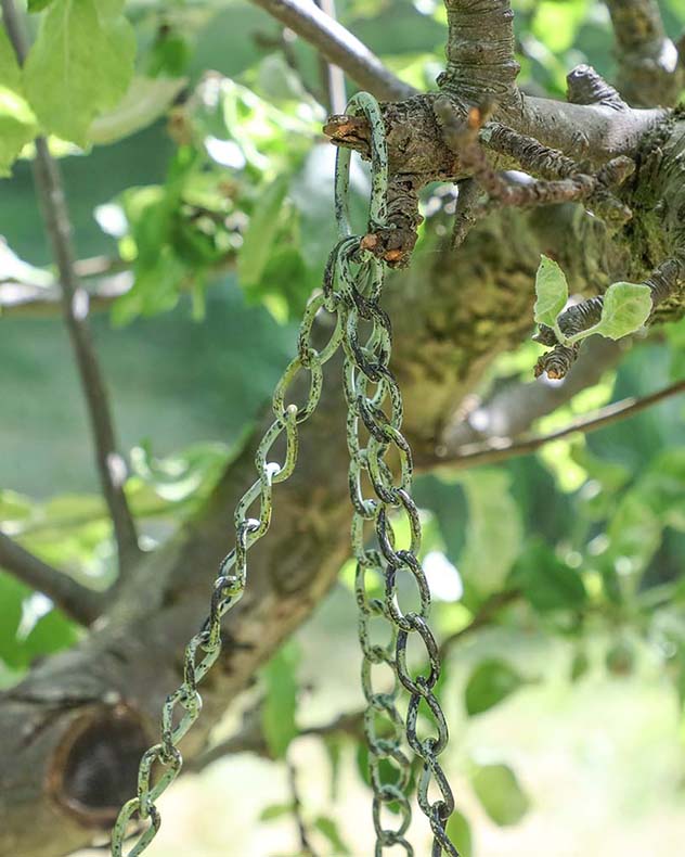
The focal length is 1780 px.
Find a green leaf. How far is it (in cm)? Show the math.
Position in the image: (489, 529)
Edges: (488, 593), (491, 470)
Apparent size = sqrt((491 - 488)^2 + (593 - 470)^2) = 123 px
Real size ≈ 8.2 cm
Depth = focal length * real size / apparent size = 1780 * 8.2 / 123 = 118.7 cm
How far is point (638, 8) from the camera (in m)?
0.904
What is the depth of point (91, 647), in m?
1.001
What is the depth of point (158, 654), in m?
0.998
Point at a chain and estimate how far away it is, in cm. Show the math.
Position in the image: (229, 585)
Edges: (129, 854), (324, 298)
Apparent size = sqrt((324 - 129)^2 + (854 - 298)^2) = 589 px
Real size ≈ 22.8 cm
Depth = focal length * real size / apparent size = 1780 * 22.8 / 589 = 68.9 cm
